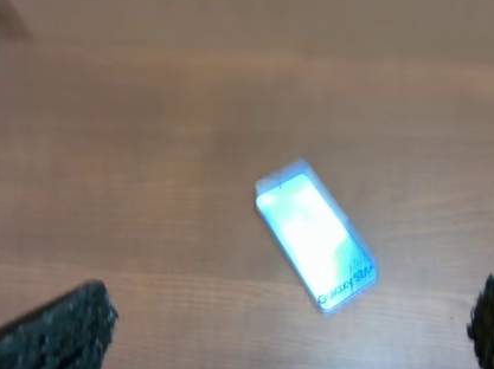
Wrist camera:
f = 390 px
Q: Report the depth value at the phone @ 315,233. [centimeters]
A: 44.4 centimeters
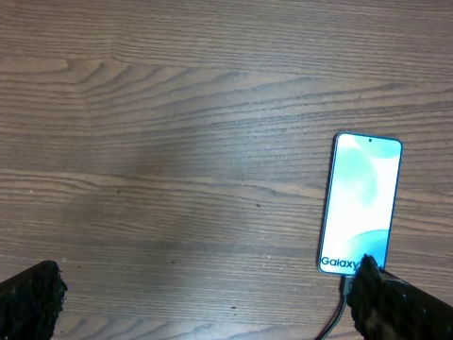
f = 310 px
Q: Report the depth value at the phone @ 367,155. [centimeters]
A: 33.8 centimeters
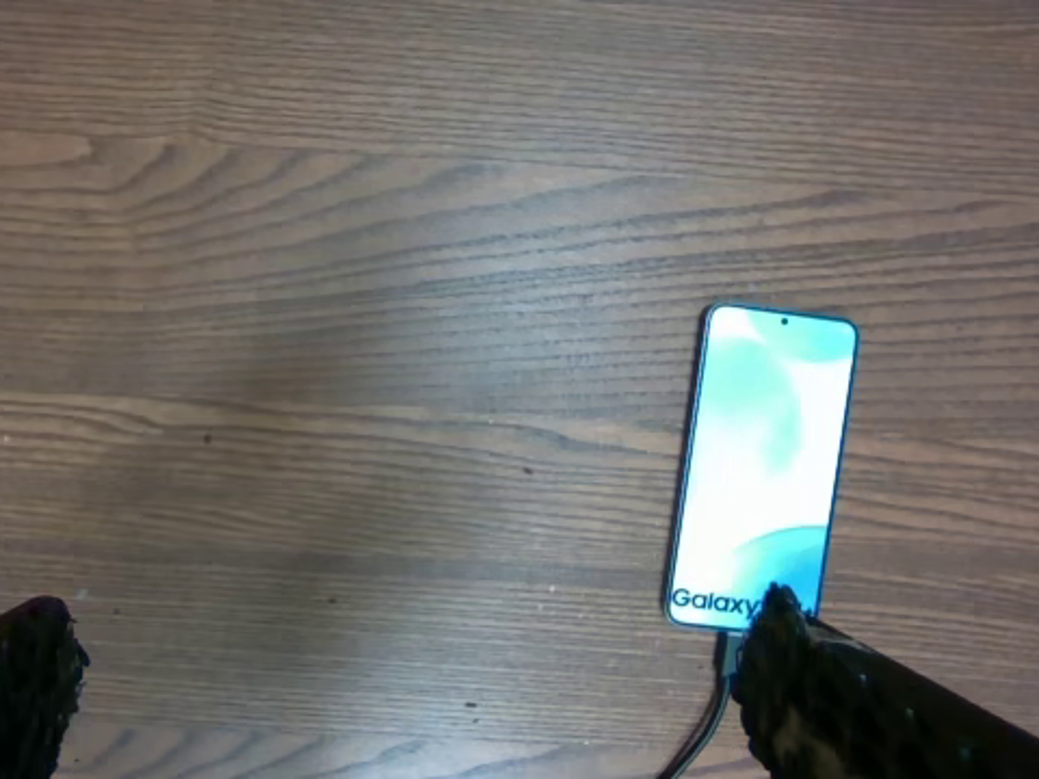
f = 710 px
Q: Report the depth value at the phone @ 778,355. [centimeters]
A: 33.8 centimeters
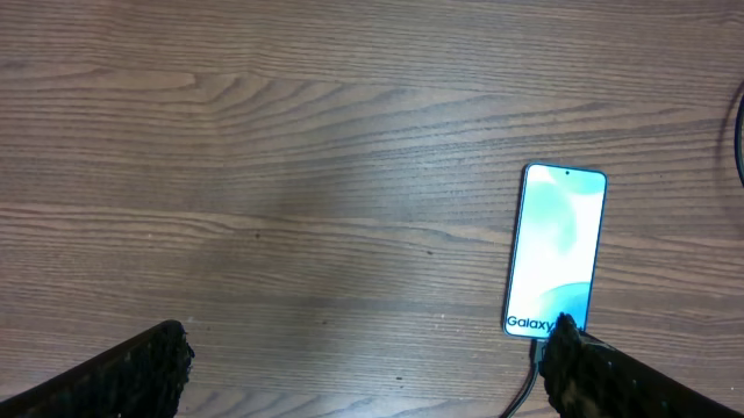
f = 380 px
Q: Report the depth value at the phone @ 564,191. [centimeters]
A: 33.8 centimeters
